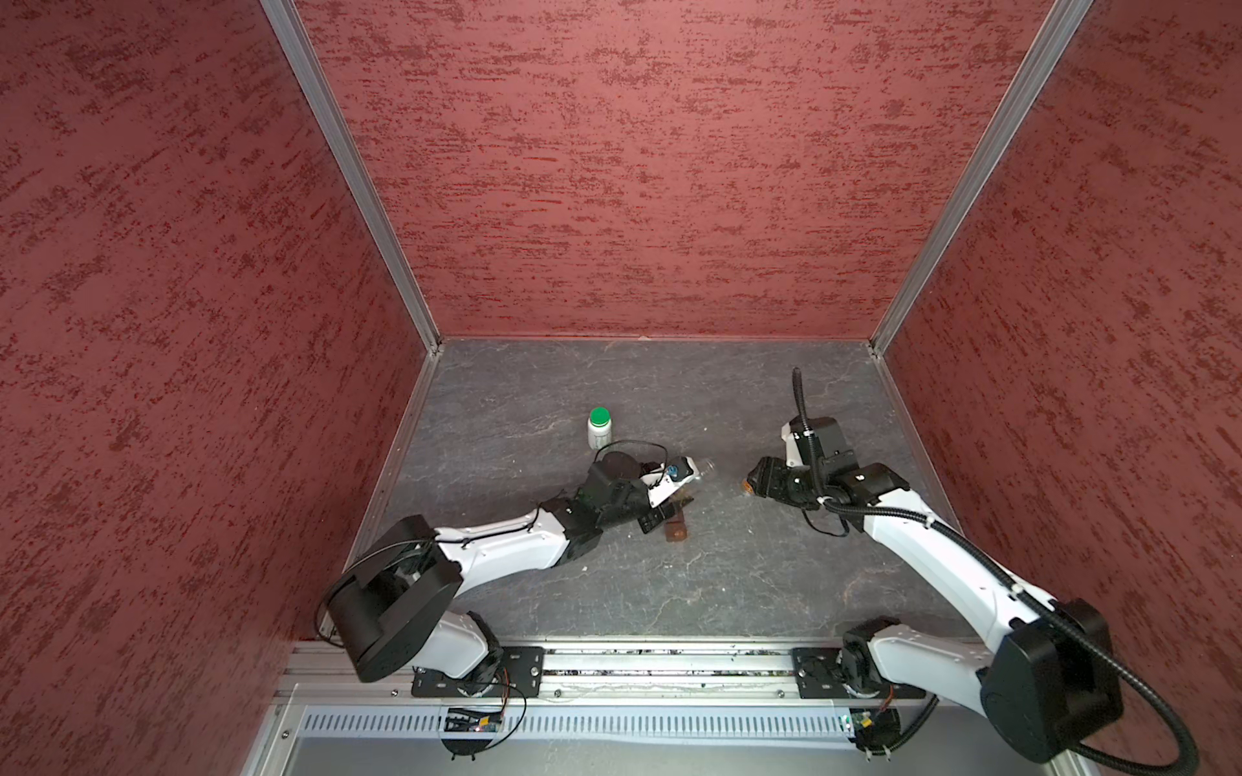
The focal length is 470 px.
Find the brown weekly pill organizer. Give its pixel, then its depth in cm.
(675, 528), 90.1 cm
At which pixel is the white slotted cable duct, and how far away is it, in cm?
(532, 720), 72.7 cm
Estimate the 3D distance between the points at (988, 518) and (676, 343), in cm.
75.8
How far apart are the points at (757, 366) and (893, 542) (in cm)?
67.6
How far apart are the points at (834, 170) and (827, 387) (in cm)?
48.9
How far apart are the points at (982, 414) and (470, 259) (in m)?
1.125
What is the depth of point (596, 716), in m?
0.727
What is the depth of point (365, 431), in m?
0.980
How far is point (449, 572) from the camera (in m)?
0.449
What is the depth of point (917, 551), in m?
0.519
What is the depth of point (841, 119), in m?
0.835
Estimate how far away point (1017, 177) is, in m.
0.831
